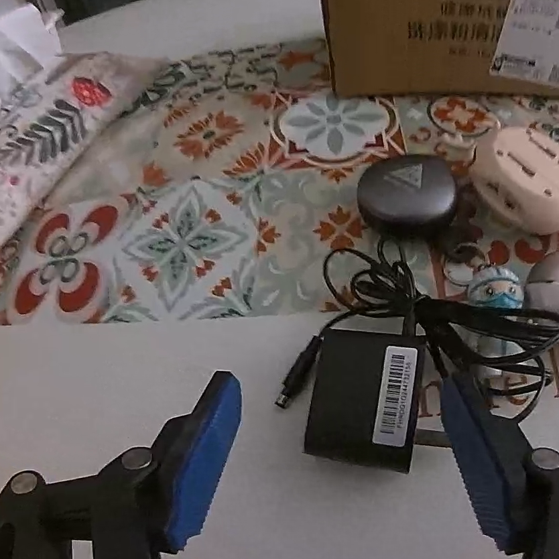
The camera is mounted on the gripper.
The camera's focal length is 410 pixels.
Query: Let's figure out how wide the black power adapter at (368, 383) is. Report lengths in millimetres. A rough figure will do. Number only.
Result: 40
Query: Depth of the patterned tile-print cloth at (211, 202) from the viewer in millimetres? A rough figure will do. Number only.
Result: 249
